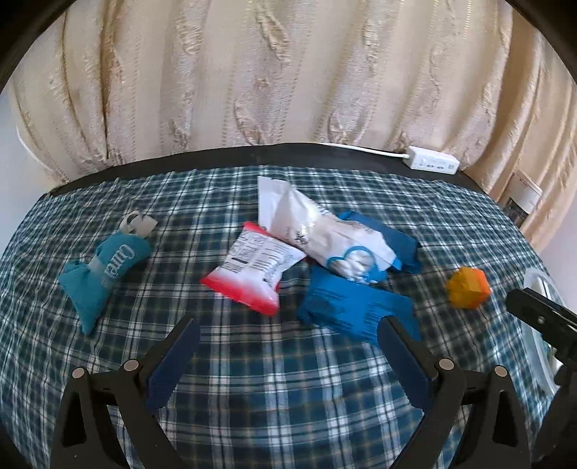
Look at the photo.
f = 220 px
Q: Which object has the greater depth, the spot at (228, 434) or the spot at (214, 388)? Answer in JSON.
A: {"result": "spot at (214, 388)"}
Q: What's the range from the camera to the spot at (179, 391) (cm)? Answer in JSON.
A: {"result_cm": 11.7}
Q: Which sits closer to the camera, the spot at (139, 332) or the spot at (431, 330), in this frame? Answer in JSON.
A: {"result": "spot at (139, 332)"}
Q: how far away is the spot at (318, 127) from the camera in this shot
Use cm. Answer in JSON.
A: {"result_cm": 36.0}
